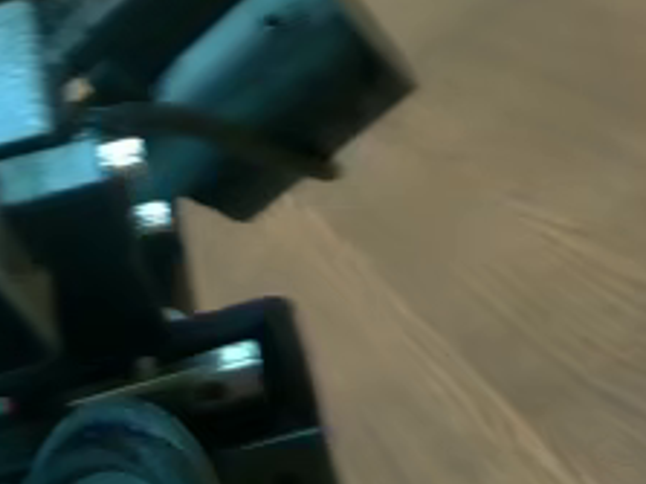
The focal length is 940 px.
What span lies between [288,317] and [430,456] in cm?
38.3

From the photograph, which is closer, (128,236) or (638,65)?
(128,236)

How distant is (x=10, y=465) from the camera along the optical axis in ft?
0.537

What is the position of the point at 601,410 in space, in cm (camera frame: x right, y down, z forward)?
(14.8, 9.0, 51.8)

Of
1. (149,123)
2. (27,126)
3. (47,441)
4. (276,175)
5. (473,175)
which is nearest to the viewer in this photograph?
(27,126)

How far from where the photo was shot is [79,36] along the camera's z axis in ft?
0.720

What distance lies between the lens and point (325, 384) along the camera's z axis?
25.31 inches

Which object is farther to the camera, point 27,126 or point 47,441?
point 47,441

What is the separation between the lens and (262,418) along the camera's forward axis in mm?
190

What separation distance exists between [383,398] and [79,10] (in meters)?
0.420

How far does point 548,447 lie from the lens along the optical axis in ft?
1.683

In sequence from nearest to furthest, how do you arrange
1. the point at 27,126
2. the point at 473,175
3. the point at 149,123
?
the point at 27,126
the point at 149,123
the point at 473,175

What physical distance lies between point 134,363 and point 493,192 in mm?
581

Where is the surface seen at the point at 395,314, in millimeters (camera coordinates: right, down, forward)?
(49, 51, 669)

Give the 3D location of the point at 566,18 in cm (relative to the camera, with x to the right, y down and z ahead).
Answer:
(23.2, -21.6, 92.0)

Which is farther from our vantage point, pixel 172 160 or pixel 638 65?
pixel 638 65

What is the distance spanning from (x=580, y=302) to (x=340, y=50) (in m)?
0.414

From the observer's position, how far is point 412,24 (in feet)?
3.200

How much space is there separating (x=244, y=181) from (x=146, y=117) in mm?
31

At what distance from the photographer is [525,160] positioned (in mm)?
752

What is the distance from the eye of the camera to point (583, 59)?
0.840 meters

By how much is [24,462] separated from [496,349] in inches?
18.12

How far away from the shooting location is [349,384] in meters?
0.631
